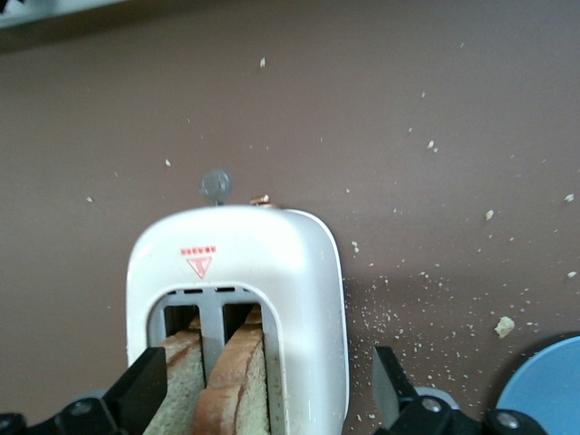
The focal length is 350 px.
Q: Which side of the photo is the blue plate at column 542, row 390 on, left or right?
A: Right
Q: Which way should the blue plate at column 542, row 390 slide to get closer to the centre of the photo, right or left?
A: Left
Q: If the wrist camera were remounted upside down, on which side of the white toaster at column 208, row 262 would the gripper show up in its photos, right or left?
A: Left
